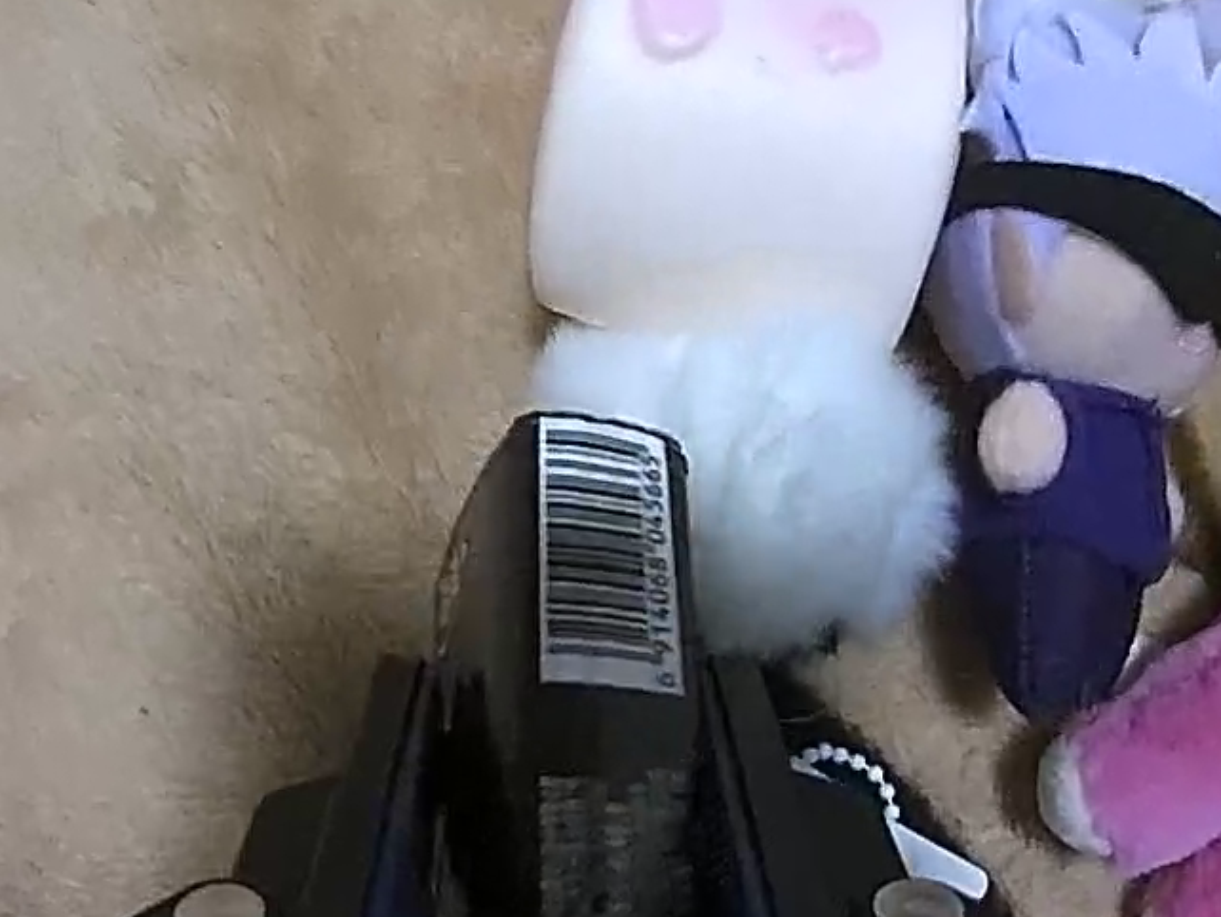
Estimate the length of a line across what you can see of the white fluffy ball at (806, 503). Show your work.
Real size ≈ 4.6 cm
Endpoints: (685, 329), (892, 625)
Apparent size = √((892 − 685)² + (625 − 329)²) = 361 px
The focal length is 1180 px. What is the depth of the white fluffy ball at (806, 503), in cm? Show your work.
Depth = focal length × real size / apparent size = 1180 × 4.6 / 361 = 15.0 cm
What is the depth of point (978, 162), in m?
0.14
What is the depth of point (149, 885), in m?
0.15
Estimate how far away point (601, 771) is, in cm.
9.8
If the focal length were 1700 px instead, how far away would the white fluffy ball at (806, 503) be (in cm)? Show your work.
Depth = focal length × real size / apparent size = 1700 × 4.6 / 361 = 21.7 cm
